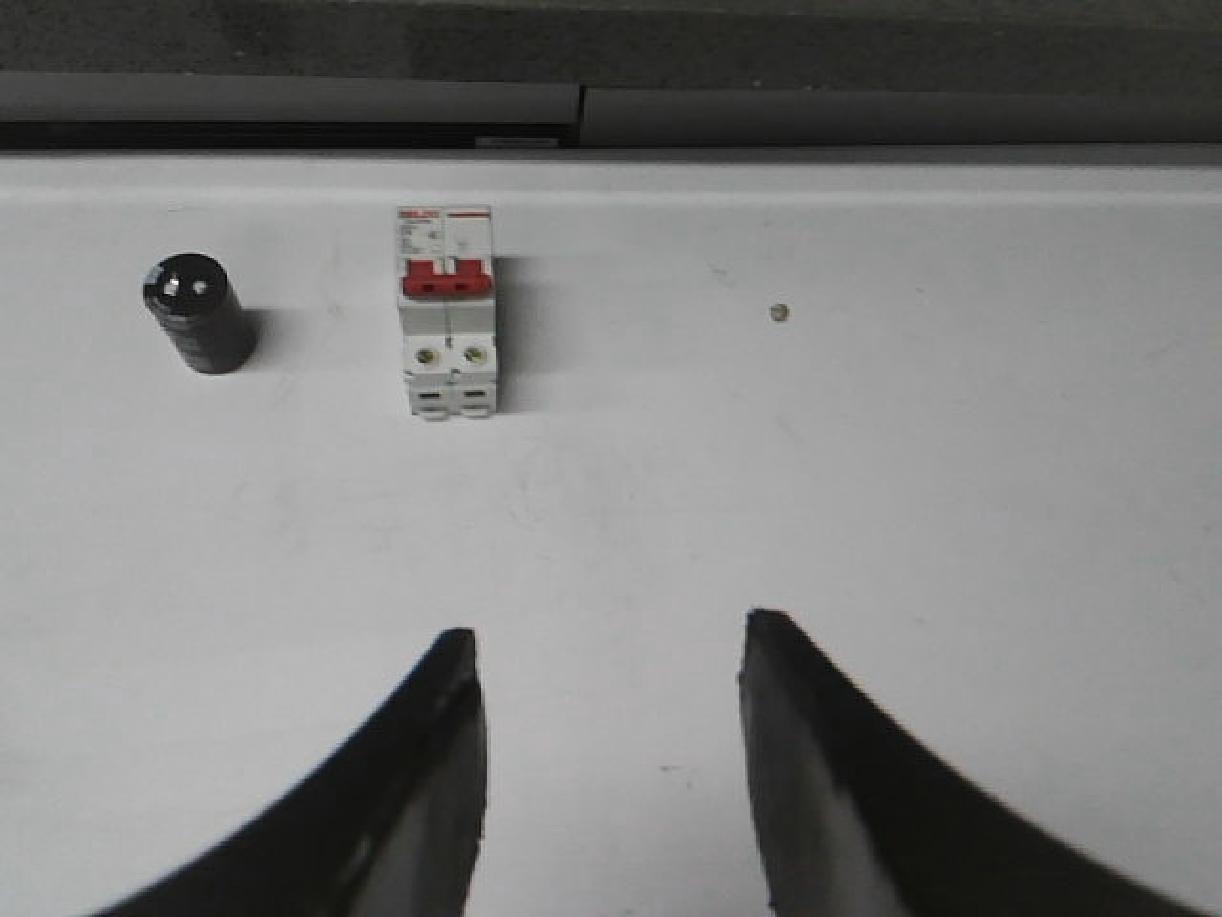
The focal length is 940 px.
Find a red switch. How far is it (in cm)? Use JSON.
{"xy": [443, 312], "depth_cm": 34.5}
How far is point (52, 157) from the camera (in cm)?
41.9
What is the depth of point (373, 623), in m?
0.36
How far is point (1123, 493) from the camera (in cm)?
41.4
